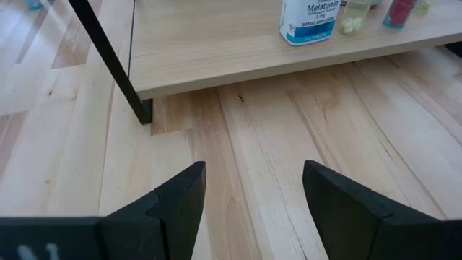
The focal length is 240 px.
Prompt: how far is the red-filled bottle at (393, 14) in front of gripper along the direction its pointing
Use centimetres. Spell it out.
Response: Nineteen centimetres.

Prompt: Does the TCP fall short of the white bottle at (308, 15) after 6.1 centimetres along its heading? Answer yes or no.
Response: Yes.

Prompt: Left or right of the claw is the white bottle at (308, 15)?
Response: Right.

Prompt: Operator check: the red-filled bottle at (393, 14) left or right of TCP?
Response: Right.

